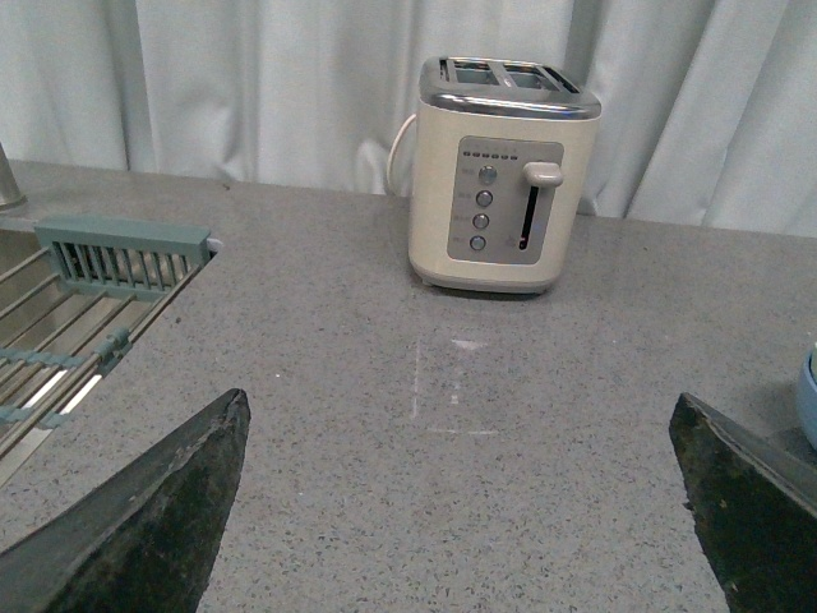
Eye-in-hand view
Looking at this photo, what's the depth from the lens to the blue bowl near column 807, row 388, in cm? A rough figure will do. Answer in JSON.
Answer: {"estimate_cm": 34}
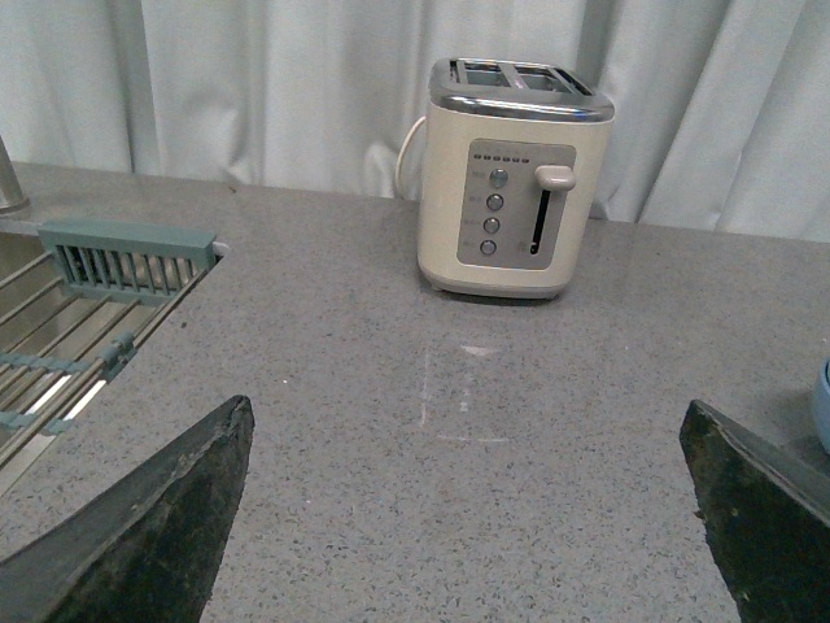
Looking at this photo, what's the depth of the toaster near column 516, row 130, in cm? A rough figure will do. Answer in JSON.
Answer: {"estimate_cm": 40}
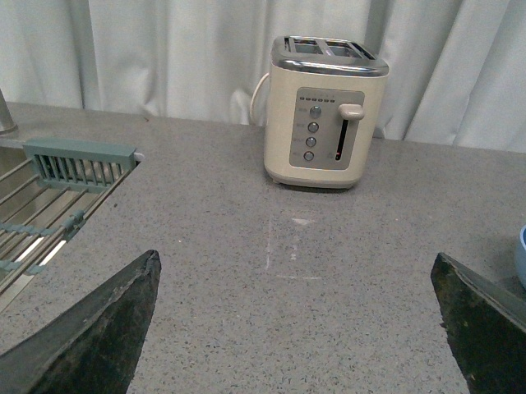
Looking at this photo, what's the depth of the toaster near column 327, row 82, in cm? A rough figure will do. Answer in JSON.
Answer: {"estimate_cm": 40}
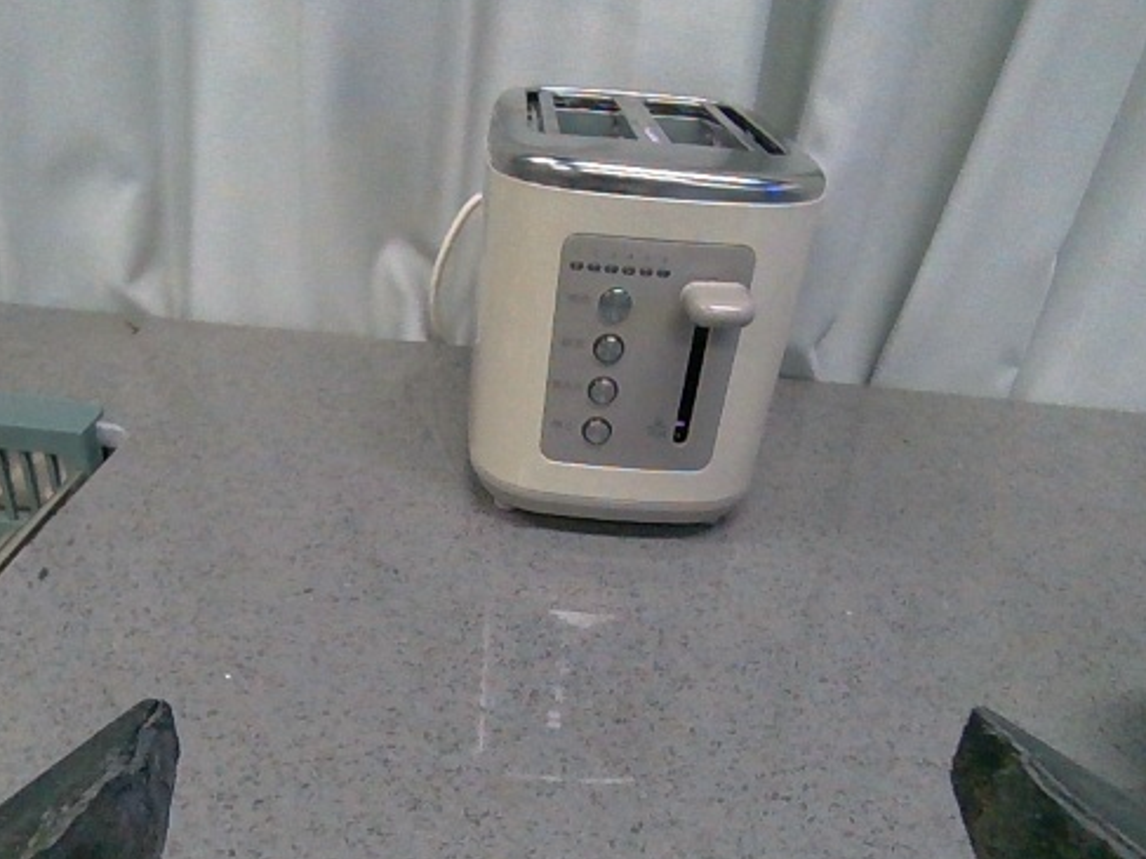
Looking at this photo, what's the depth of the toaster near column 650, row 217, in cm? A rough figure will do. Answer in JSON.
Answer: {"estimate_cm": 40}
